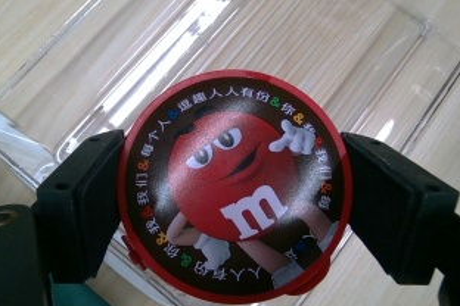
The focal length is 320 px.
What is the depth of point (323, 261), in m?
0.076
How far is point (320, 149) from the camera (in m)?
0.080
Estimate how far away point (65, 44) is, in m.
0.232
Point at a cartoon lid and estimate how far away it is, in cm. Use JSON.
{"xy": [233, 169], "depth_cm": 7.8}
